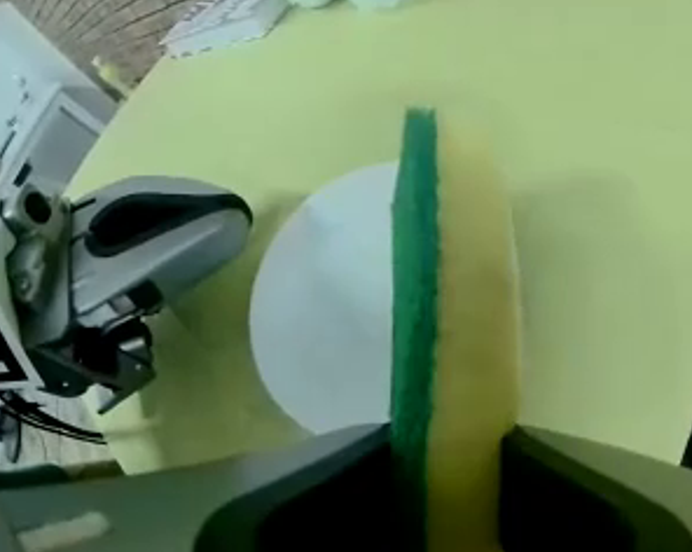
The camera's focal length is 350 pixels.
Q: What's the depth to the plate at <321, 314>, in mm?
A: 203 millimeters.
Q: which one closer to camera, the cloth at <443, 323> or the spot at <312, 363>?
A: The cloth at <443, 323>.
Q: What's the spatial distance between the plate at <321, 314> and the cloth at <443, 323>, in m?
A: 0.116 meters.
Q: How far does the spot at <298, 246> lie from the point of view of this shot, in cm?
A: 22.5 centimeters.
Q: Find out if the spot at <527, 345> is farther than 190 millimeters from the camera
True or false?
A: False.
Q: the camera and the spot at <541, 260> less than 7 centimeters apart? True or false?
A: False.
